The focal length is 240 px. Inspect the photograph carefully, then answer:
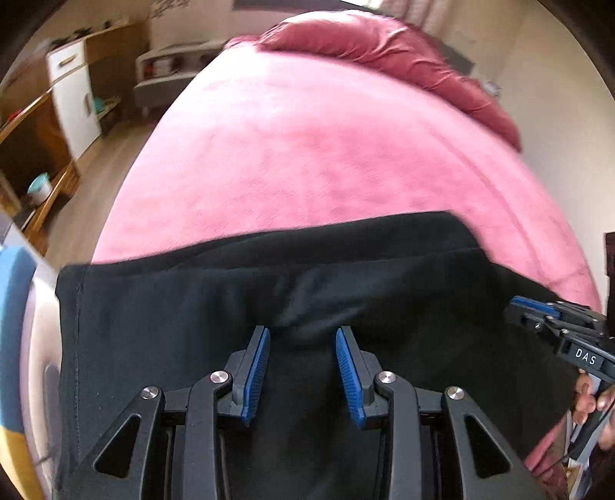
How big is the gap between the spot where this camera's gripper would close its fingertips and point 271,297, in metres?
0.03

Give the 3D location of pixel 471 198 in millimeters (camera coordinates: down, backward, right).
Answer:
(-112, -295, 271)

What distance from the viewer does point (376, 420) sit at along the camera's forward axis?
0.211 ft

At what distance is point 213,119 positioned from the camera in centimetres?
27.7

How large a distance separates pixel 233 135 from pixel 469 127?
89.9 cm

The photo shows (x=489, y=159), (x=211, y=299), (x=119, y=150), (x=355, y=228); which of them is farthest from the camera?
(x=119, y=150)

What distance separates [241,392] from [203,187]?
0.20 meters

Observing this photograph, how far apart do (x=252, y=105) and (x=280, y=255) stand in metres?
0.31

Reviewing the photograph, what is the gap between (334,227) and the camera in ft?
0.56

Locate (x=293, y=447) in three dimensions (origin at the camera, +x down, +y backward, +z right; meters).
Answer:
(0.102, -0.107, -0.005)

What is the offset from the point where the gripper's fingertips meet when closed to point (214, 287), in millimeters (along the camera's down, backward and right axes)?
(-24, -9, -54)

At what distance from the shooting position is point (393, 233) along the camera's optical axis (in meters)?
0.17

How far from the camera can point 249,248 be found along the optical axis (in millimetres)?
156

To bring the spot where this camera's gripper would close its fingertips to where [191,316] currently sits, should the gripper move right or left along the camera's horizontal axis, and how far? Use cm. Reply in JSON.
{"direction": "left", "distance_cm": 6.6}

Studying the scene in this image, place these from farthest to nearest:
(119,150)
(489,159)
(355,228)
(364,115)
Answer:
(119,150), (489,159), (364,115), (355,228)

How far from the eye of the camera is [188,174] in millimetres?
218

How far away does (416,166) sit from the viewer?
29.4 centimetres

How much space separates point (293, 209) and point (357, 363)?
152 mm

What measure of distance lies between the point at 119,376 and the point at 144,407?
0.279 feet

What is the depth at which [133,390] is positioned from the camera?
10.4 centimetres

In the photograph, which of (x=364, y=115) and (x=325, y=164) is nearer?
(x=325, y=164)

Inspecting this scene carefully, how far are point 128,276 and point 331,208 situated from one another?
0.18 m

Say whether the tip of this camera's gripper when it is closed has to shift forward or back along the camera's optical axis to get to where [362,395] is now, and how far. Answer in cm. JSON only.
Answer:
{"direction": "back", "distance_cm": 6.0}

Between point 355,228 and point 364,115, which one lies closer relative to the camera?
point 355,228

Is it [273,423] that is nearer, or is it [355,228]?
[273,423]

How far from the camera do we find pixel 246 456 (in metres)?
0.10

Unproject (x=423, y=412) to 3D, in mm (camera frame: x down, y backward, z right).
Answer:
(49, -62, 42)
